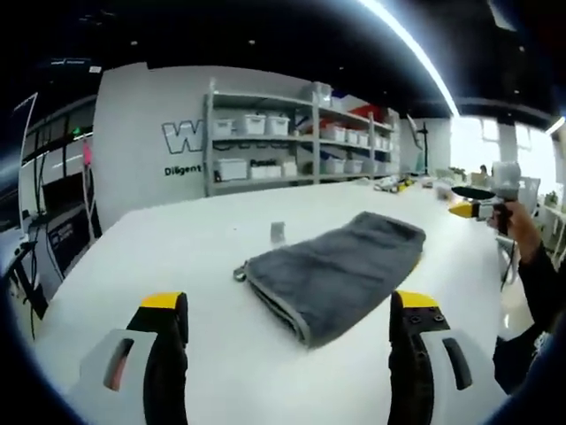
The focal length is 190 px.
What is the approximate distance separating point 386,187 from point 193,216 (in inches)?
45.04

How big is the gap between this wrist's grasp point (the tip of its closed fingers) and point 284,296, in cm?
9.3

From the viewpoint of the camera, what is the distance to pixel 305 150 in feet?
11.81

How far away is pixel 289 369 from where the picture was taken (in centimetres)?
13.0

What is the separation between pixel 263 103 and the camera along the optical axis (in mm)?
2549

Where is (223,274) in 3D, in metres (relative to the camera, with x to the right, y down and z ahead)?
(-0.107, 0.106, 0.296)

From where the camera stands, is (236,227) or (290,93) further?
(290,93)

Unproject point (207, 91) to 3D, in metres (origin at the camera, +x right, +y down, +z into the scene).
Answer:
(-1.341, -2.041, 2.507)

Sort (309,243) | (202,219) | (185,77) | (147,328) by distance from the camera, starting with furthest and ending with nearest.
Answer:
(185,77) > (202,219) > (309,243) > (147,328)

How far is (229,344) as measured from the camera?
15.7cm

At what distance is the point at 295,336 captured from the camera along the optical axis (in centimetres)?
17.3

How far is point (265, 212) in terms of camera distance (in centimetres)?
67.4

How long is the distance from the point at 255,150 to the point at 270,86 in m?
1.35

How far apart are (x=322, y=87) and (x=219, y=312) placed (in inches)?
142.62

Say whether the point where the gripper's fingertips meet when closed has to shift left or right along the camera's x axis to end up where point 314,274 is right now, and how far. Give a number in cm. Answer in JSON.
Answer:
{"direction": "right", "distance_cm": 4.2}

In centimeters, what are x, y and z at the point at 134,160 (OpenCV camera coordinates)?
(-239.8, -81.0, 217.1)

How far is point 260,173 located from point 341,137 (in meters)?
1.75

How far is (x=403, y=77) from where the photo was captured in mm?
2832

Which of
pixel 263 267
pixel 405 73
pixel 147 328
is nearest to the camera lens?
pixel 147 328

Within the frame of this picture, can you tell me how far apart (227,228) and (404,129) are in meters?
6.53

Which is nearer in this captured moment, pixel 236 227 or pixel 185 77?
pixel 236 227

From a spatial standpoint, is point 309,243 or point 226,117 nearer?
point 309,243

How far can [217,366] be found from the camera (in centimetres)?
12.7

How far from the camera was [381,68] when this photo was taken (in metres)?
2.73

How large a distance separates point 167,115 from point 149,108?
393 mm

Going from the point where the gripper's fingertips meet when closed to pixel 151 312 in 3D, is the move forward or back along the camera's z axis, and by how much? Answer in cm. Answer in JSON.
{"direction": "back", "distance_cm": 4.8}

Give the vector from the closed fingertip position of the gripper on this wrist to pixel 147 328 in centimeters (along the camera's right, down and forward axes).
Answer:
(-7.2, 1.2, -5.9)
